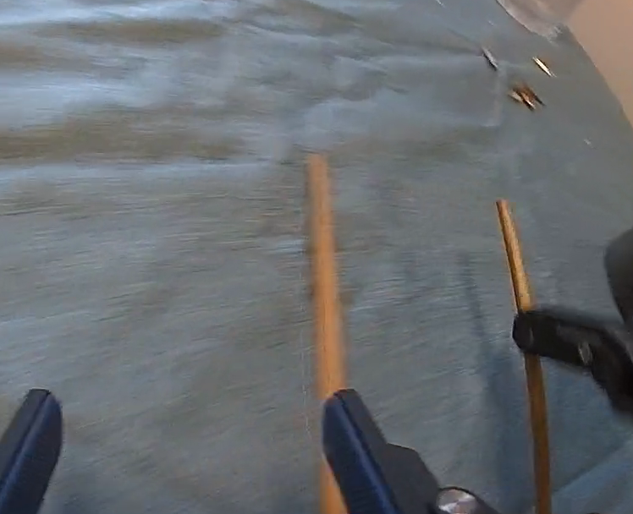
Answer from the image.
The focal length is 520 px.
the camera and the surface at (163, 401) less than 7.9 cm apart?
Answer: nope
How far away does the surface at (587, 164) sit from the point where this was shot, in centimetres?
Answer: 36.8 cm
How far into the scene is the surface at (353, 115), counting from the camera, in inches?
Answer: 10.9 in
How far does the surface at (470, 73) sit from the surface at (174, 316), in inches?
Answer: 11.0 in
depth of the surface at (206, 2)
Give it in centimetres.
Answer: 28.0 cm
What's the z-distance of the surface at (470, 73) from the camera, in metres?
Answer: 0.351 m
